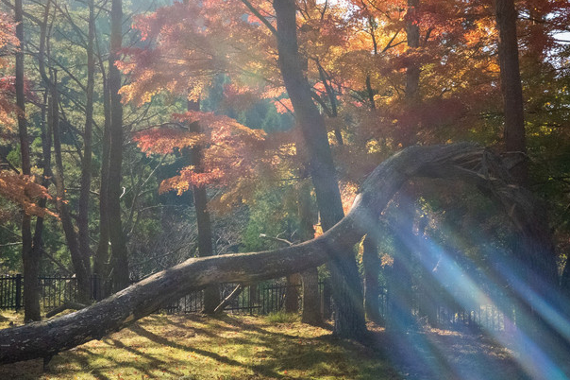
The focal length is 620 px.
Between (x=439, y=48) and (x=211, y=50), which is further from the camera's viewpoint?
(x=211, y=50)

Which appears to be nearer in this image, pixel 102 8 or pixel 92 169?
pixel 102 8

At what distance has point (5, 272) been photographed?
87.1 ft

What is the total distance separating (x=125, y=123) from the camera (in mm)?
24876

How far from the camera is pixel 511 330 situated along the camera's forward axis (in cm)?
1252

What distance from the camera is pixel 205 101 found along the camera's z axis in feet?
121

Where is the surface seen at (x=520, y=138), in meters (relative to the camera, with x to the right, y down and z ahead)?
(3.50, -0.76, 8.90)

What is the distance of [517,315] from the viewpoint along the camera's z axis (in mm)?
9042

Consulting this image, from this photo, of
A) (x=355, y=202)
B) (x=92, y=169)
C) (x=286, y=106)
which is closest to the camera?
(x=355, y=202)

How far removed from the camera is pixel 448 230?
11.9 metres

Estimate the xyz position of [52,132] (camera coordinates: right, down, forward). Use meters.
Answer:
(-7.59, -1.89, 20.97)

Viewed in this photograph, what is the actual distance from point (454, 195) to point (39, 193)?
27.2 ft

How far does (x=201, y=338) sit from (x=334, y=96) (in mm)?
6210

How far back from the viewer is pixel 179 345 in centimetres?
1166

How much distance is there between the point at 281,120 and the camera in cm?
3831

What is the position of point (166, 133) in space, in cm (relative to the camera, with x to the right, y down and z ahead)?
(-278, -134, 1486)

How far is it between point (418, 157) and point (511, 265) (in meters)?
2.63

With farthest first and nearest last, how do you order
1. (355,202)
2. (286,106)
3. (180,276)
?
(286,106) → (355,202) → (180,276)

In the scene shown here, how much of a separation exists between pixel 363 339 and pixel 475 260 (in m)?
3.30

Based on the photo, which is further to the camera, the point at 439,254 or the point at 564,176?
the point at 439,254

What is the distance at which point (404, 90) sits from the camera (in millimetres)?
12504

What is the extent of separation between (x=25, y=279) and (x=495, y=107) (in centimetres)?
1205

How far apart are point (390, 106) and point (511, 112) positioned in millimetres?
3045
